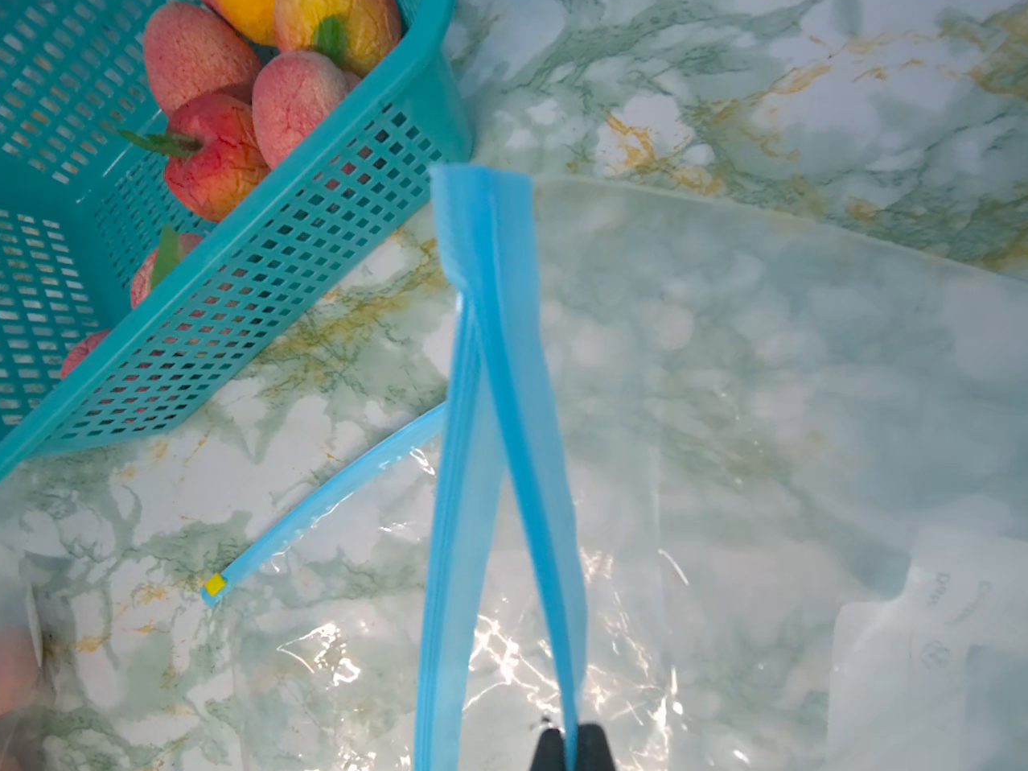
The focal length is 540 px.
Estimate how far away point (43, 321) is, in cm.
34.8
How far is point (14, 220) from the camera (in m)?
0.37
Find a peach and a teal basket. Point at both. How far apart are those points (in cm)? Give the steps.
Peach: at (200, 61), depth ≈ 31.0 cm
Teal basket: at (7, 208), depth ≈ 36.8 cm
Gap in the image plane ≈ 17.9 cm
Depth gap = 36.8 - 31.0 = 5.8 cm
Total distance = √(gap in the image plane² + depth gap²) = √(17.9² + 5.8²) = 18.8 cm
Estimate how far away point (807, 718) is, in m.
0.25
